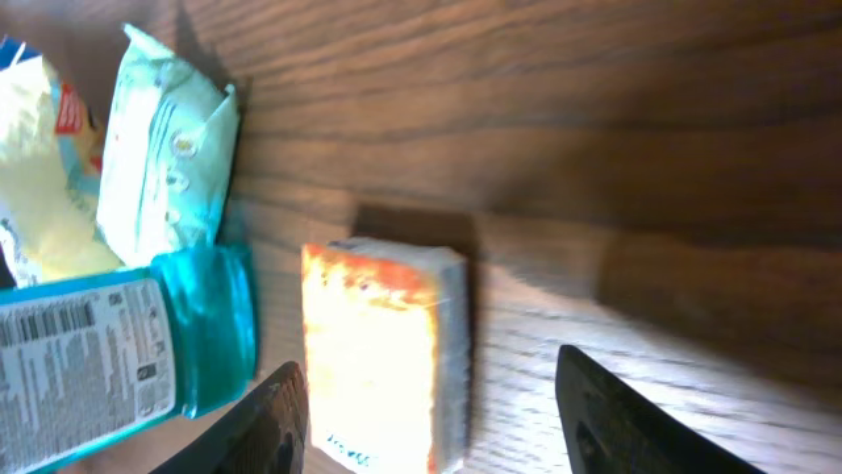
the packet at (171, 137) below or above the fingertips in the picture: above
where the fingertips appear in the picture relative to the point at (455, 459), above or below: above
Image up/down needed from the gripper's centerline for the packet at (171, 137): up
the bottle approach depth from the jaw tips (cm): 5.9
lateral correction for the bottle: left
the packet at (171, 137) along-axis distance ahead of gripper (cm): 11.0
